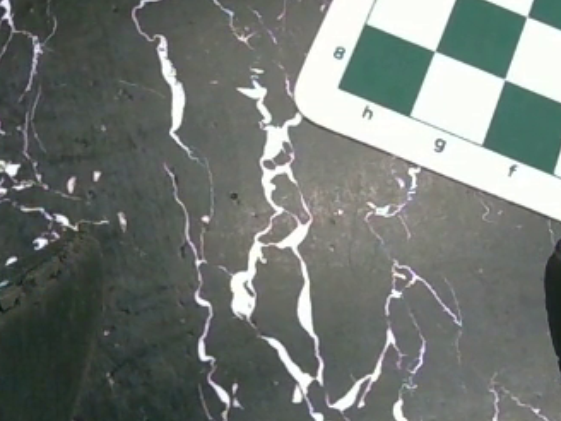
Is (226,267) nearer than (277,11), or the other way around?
(226,267)

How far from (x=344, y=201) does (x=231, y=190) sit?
0.05 meters

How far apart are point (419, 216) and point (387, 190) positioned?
19mm

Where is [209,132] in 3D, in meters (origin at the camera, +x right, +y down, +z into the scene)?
(-0.032, -0.037, 0.347)

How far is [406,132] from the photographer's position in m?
0.35

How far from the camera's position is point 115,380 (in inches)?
12.86

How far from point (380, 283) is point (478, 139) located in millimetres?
84

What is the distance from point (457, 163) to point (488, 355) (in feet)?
0.29

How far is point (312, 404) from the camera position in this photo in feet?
1.07

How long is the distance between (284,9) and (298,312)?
146 millimetres

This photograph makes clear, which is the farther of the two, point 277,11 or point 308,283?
point 277,11

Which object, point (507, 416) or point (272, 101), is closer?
point (507, 416)

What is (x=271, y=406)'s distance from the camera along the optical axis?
326mm

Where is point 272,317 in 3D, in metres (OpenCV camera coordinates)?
(-0.003, 0.047, 0.332)

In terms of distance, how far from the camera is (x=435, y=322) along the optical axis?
0.33 m

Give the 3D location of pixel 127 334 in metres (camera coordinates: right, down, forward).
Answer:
(-0.066, 0.053, 0.330)

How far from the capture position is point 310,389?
1.073ft

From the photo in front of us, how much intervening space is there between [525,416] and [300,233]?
12.9cm

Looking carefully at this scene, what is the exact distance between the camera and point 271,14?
35.8 cm

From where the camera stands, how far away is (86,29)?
0.35 metres

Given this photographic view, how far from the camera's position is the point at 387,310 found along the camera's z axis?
334mm
